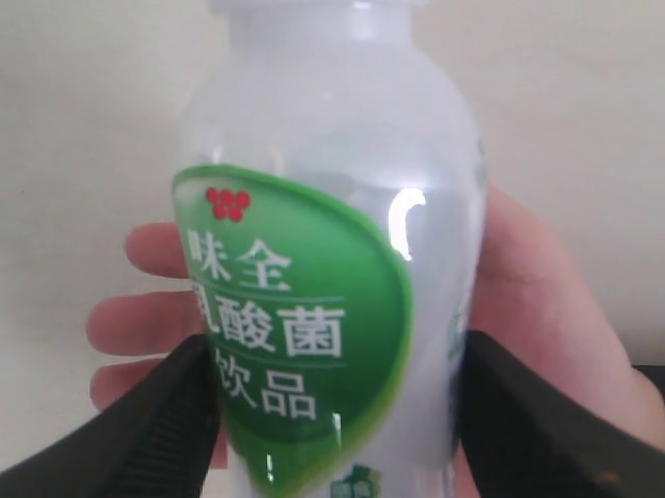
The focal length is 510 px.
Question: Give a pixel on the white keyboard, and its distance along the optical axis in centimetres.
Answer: I can't spot any white keyboard.

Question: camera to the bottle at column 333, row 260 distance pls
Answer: Approx. 8.1 cm.

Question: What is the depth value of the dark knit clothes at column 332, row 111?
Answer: I can't see the dark knit clothes here.

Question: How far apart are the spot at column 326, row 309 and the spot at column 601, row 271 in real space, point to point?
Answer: Approx. 18.0 cm.

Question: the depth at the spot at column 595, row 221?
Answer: Approx. 21.9 cm.

